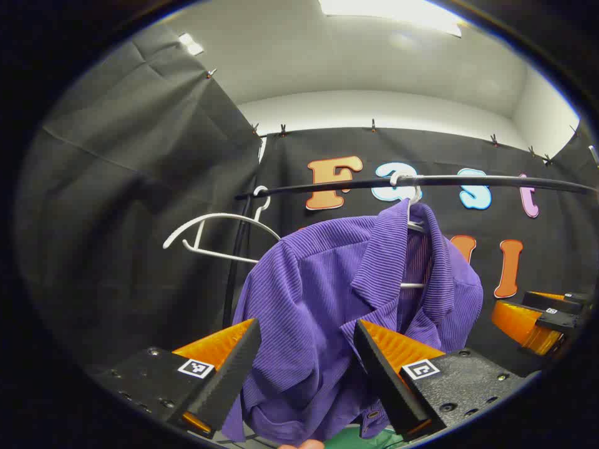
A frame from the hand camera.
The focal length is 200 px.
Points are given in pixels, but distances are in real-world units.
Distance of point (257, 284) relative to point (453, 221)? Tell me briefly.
Estimated: 78.0 centimetres.
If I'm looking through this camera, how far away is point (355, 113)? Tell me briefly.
Roughly 181.0 centimetres.
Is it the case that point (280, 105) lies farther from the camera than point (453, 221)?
Yes
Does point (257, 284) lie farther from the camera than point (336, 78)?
No
